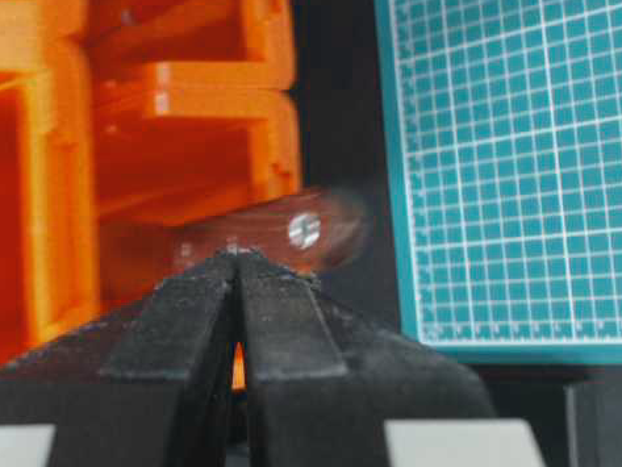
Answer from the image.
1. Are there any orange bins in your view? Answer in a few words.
Yes, there are.
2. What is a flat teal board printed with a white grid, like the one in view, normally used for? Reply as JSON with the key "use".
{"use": "protecting a work surface and helping to measure while cutting"}
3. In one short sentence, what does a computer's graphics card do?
It processes and produces the images shown on the computer's display.
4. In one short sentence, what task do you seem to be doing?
I seem to be moving a small object with a round silvery spot into or out of an orange bin.
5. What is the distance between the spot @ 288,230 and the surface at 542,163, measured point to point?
19.1 centimetres.
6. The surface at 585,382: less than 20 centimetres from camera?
No.
